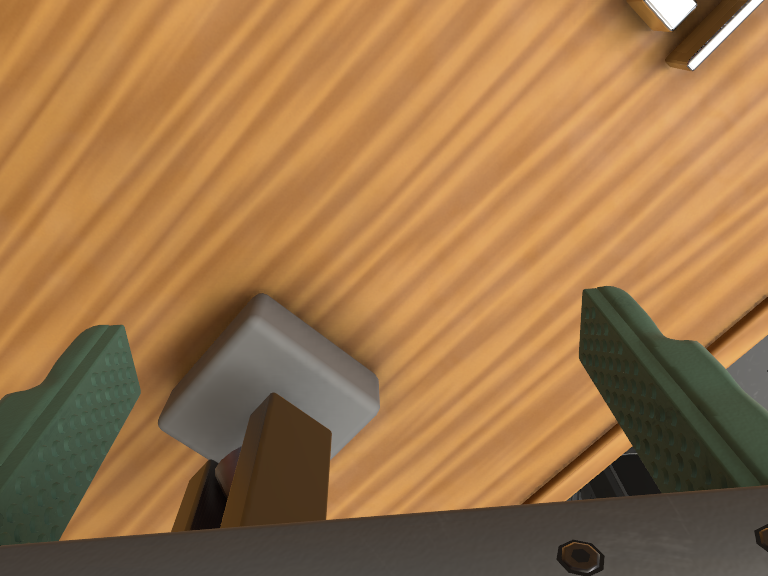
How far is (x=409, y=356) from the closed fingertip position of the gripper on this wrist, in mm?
356

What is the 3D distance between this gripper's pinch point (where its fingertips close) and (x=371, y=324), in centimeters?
34.1

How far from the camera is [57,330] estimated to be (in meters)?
0.497

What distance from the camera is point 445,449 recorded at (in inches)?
21.77

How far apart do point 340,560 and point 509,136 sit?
0.413m

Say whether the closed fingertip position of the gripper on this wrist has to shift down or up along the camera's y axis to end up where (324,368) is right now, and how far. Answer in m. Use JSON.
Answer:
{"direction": "down", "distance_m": 0.043}

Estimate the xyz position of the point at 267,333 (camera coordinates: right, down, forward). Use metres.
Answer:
(-0.079, 0.031, 0.446)

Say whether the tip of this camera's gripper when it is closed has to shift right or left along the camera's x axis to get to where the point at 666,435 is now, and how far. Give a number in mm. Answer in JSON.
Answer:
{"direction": "right", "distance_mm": 56}

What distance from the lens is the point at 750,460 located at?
9.7 centimetres

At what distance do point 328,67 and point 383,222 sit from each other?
0.112 metres

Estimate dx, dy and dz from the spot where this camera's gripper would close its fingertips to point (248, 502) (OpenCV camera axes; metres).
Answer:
(-0.060, 0.093, 0.160)

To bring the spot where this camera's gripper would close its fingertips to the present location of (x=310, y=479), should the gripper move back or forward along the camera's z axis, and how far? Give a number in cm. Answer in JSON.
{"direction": "forward", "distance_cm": 20.9}

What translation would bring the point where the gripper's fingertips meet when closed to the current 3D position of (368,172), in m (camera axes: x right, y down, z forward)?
(-0.004, -0.094, 0.293)

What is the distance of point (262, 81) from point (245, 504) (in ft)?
0.869

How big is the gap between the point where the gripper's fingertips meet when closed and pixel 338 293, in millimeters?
330

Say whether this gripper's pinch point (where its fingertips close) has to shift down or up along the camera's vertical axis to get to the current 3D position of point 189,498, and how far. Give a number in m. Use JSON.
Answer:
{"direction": "down", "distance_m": 0.119}

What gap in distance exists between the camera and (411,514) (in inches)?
2.95

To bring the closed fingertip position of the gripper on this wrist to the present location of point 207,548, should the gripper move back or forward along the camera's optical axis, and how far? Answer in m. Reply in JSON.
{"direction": "back", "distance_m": 0.091}

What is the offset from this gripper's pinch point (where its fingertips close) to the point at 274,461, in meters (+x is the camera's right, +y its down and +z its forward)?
(-0.054, 0.082, 0.198)

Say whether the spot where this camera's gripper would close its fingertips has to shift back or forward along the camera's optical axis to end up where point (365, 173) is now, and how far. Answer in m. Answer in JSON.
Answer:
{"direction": "forward", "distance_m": 0.293}
